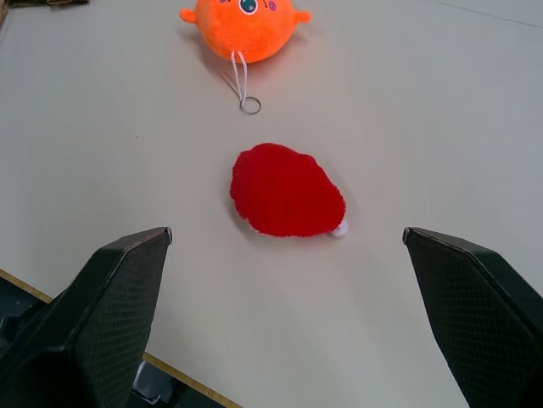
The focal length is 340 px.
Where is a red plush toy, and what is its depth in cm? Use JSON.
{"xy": [283, 193], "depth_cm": 24.1}
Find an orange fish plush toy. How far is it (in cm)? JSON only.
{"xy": [243, 31], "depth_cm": 29.0}
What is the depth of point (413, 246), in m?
0.100
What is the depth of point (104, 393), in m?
0.062
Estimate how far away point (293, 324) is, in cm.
23.2
